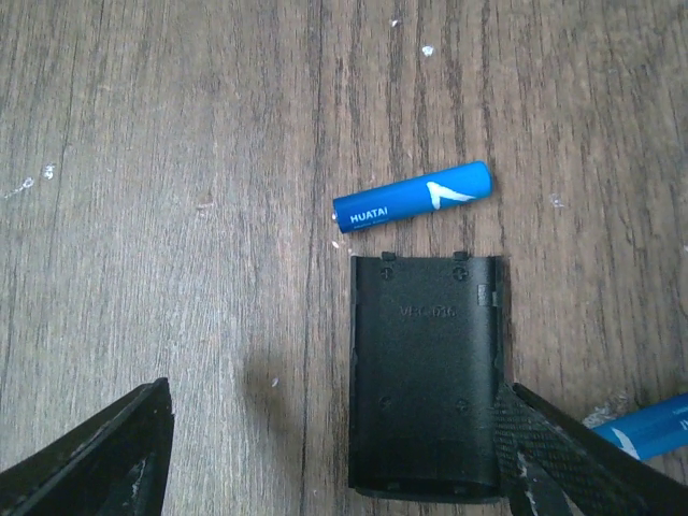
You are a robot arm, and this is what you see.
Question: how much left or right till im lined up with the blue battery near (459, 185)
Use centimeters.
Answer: Right by 2.9 cm

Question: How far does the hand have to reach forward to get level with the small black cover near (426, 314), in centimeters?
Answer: 2.6 cm

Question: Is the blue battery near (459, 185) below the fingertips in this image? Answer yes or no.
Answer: No

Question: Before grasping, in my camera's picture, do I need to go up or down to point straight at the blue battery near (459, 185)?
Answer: Up

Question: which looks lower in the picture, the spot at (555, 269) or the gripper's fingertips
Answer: The gripper's fingertips

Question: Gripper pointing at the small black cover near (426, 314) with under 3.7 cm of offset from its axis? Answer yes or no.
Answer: Yes

